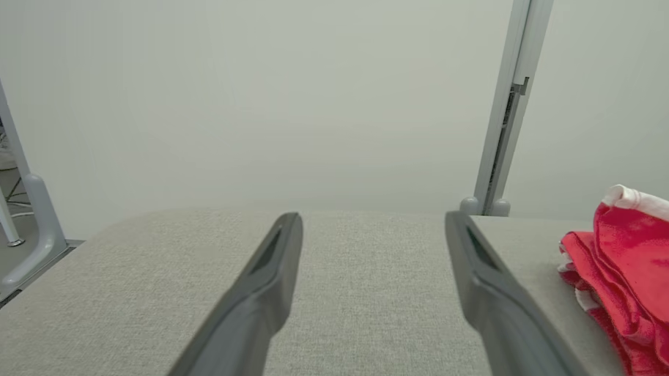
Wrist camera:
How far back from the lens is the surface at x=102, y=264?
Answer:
35.8 cm
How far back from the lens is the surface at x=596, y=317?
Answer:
24.7 cm
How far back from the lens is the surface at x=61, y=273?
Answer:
35.2 cm
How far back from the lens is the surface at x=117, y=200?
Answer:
86.1 cm
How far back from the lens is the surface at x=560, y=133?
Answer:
68.8 cm
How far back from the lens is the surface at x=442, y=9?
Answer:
62.7 cm
